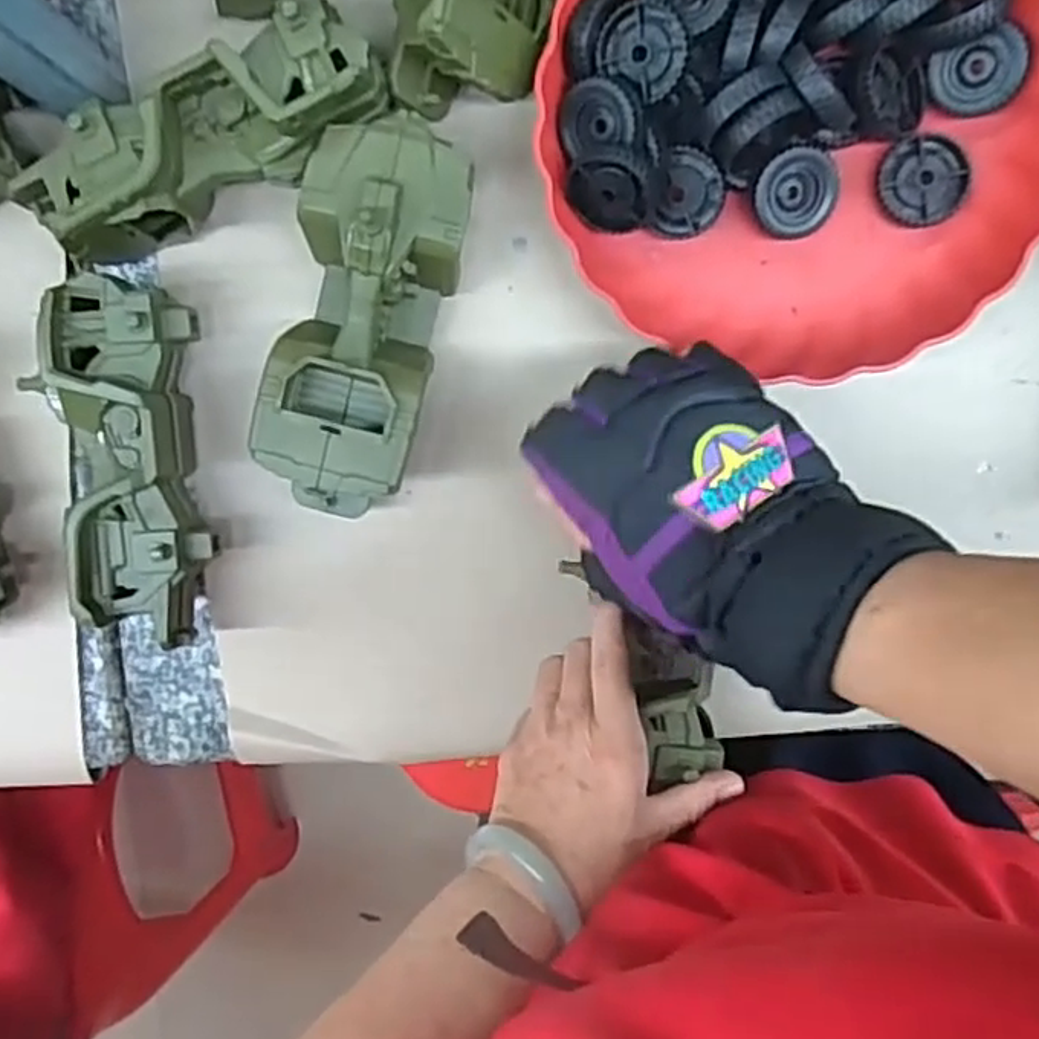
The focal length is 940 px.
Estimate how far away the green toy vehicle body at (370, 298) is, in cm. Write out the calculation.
Endpoints: (404, 113), (321, 511)
Physical size ≈ 20.3 cm
Size in the image = √((404 − 321)² + (511 − 113)²) = 407 px
Depth = focal length × physical size ÷ size in the image = 940 × 20.3 ÷ 407 = 46.9 cm
